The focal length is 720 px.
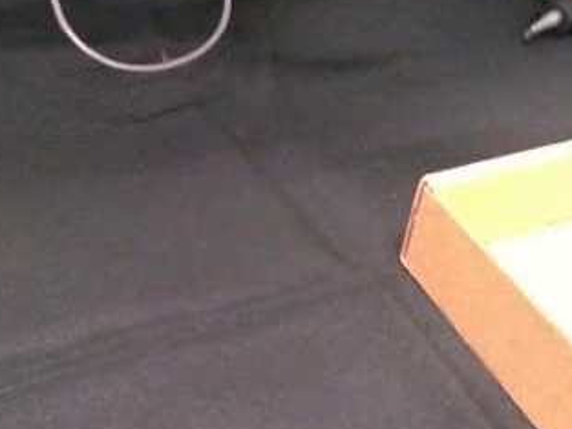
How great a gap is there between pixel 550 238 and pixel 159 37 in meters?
0.229

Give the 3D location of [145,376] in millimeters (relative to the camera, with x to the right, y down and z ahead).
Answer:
(-46, 54, 231)

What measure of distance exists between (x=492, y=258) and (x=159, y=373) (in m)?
0.113

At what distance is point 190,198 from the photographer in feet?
0.992

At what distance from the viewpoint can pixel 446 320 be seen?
26.4 cm

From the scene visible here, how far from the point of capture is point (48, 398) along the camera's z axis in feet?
0.721

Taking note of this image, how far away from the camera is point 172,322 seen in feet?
0.819

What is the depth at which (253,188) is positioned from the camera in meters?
0.311

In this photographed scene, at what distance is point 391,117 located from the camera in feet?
1.197

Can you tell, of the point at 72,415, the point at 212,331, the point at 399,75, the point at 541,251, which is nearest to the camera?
the point at 72,415

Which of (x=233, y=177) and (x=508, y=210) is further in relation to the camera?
(x=233, y=177)

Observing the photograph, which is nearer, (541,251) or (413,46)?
(541,251)

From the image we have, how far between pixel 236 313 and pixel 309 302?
0.028m

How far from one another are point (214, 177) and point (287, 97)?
76 mm

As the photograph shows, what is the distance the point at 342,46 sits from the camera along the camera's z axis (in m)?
0.415

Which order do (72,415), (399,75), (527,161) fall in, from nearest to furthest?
(72,415) → (527,161) → (399,75)

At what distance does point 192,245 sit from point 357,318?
70 mm

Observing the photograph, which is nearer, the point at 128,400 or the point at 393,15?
the point at 128,400

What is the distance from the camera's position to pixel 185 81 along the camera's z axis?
371 mm

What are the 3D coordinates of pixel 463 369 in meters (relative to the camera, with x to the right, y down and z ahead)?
(0.059, 0.053, 0.247)

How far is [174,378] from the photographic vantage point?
0.231 meters

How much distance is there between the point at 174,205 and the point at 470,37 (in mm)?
229

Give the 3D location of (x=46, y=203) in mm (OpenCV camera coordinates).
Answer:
(-99, -5, 290)
